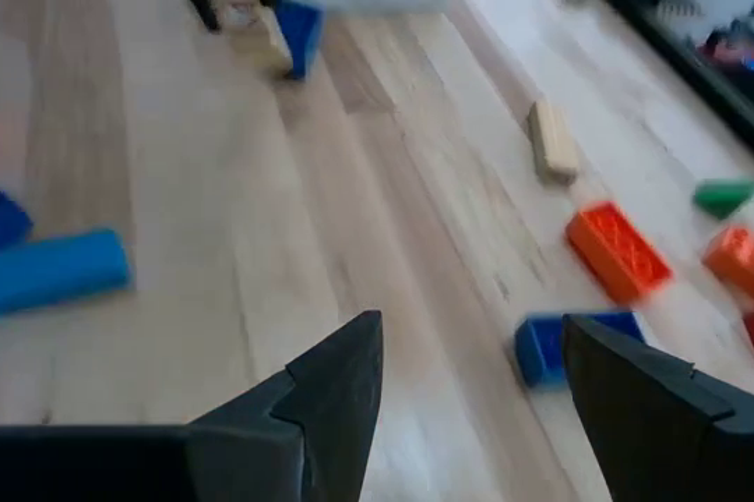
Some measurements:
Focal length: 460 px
Input: Spin the picture half a turn in its own plane. Which side of the blue block near (43, 272) is the small orange block near (624, 262) on then, right or left?
Output: Left.
Input: If the blue block near (43, 272) is the target, which direction of camera turn would worsen the aim, left or right?
Output: Right.
Input: Which word, right or left, makes 'the small orange block near (624, 262) is not to the ___ of the gripper' true from the camera's view?
Output: Left.
